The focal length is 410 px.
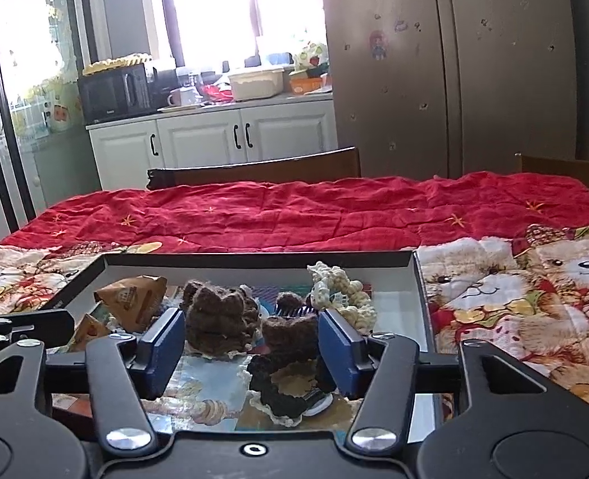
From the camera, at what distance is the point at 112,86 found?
1930 millimetres

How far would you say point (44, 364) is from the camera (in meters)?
0.076

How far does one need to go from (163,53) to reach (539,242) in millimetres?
2327

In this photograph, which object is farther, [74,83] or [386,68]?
[74,83]

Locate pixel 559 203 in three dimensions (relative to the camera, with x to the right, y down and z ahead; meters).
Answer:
(0.362, -0.043, 0.485)

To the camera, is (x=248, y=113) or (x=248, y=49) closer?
(x=248, y=113)

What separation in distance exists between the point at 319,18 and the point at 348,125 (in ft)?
3.088

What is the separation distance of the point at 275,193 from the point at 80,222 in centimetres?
32.9

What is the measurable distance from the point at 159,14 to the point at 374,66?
150.6 cm

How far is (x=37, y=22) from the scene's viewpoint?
1740 mm

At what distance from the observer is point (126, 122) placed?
1966mm

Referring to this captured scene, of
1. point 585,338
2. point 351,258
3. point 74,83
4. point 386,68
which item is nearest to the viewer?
point 585,338

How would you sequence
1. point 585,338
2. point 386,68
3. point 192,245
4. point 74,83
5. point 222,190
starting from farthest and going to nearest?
point 74,83 > point 386,68 > point 222,190 > point 192,245 > point 585,338

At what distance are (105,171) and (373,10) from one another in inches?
64.75

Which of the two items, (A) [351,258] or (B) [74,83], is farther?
(B) [74,83]

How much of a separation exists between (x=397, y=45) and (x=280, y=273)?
116.7cm

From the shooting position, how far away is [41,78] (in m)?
1.831

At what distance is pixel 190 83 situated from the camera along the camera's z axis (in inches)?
81.18

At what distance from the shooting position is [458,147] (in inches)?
53.64

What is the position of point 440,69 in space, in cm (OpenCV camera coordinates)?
(50.5, -56.1, 127.1)

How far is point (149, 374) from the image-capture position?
88mm

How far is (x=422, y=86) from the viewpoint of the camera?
1.309 meters

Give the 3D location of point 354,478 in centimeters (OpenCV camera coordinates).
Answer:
(0.9, 3.3, 5.1)
